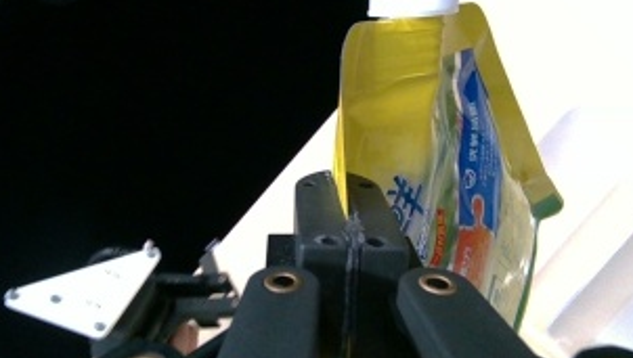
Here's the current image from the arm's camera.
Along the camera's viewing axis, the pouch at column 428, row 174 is 14.1 cm out.
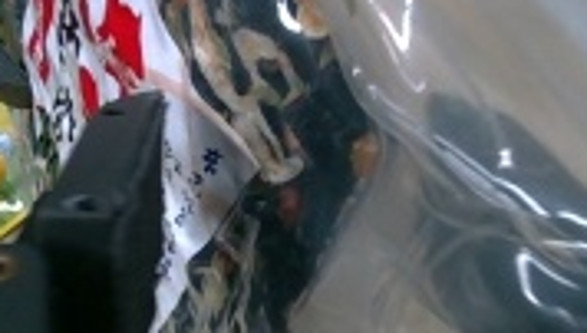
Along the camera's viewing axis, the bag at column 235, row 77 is 9.6 cm out.
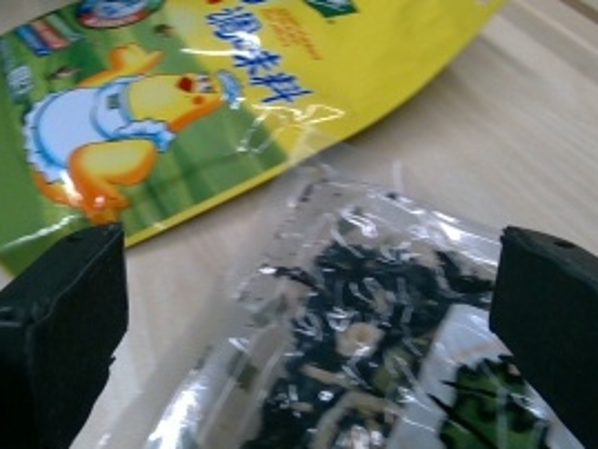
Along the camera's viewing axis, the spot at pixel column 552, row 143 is 18.3 cm out.
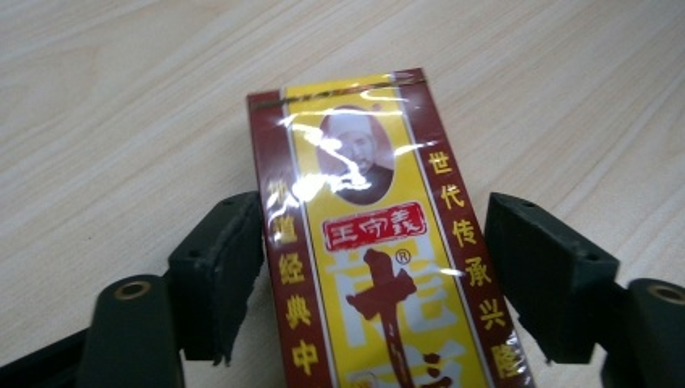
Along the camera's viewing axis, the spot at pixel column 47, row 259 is 11.5 cm out.
